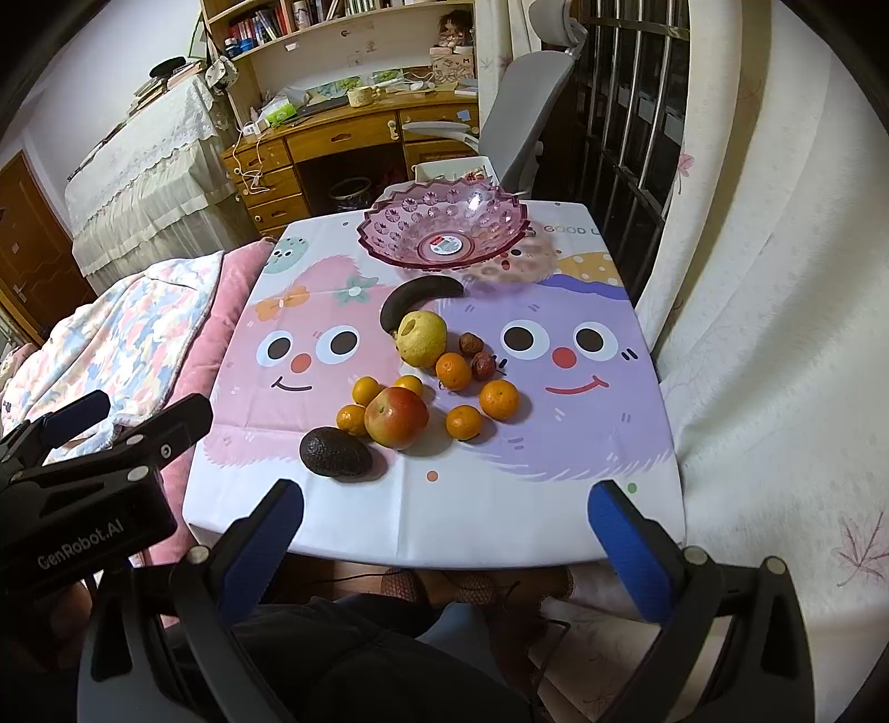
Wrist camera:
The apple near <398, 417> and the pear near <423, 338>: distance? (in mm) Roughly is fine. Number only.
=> 99
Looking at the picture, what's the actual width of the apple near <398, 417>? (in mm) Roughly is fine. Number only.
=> 69
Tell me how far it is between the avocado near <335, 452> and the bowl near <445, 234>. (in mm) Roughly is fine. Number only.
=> 427
